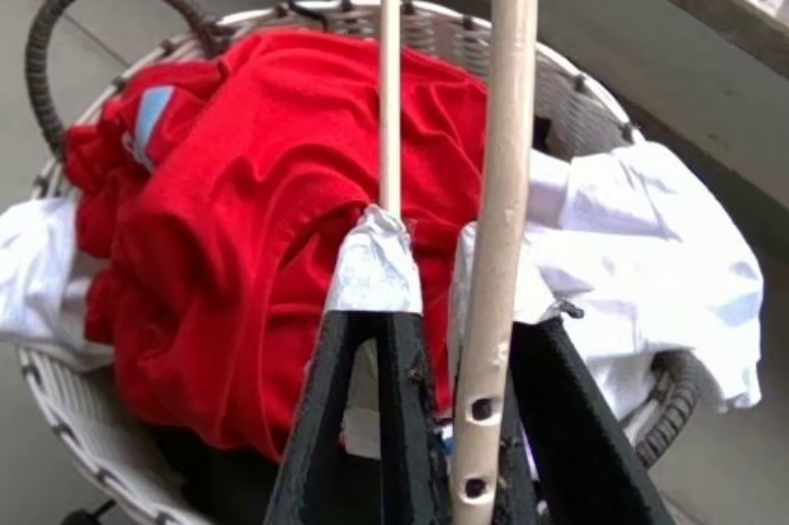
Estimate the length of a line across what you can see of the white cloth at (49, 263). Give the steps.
Actual span ≈ 8.7 cm
Endpoints: (21, 344), (72, 198)
Span in pixels = sqrt((72 - 21)^2 + (344 - 198)^2) = 155 px
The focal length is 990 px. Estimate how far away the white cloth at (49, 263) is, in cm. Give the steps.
Distance = focal length * actual span / span in pixels = 990 * 8.7 / 155 = 55.6 cm
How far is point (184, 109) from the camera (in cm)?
47.3
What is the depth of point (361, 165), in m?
0.493
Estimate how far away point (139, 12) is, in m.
0.997
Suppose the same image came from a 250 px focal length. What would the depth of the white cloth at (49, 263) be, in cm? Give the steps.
Distance = focal length * actual span / span in pixels = 250 * 8.7 / 155 = 14.0 cm
